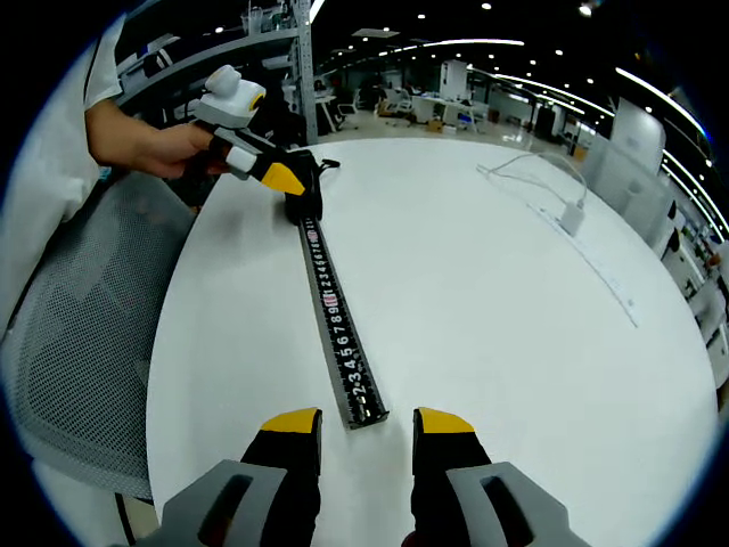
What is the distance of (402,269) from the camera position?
0.743 feet

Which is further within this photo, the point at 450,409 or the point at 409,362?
the point at 409,362

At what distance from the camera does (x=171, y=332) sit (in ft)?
0.59

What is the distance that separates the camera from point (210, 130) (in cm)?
17.3

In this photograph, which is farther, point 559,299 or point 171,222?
point 171,222

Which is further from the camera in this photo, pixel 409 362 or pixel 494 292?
pixel 494 292

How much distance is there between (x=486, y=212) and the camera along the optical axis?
0.30 m

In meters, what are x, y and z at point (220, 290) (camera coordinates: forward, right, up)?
(0.213, -0.149, -0.001)

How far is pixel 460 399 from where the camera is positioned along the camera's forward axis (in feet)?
0.48

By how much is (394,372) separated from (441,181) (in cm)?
31.8

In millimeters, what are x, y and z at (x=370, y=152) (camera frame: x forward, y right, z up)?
(478, 7, 307)

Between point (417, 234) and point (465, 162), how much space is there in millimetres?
302

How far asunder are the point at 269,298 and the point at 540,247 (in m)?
0.32

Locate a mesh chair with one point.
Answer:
[81,343]

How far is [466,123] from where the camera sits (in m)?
3.42

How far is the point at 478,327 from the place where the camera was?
7.26 inches

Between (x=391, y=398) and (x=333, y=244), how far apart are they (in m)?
0.17

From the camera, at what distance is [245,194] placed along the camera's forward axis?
15.13 inches
